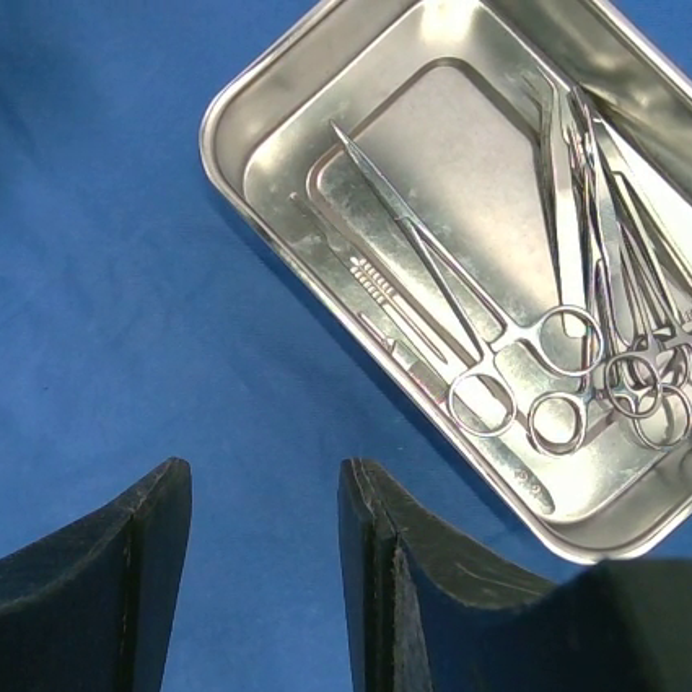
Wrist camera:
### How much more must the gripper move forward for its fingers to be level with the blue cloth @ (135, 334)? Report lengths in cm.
12.9 cm

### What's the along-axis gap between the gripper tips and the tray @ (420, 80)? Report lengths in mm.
213 mm

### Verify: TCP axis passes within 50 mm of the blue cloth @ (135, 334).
no

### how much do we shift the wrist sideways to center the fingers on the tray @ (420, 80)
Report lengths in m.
right by 0.068 m

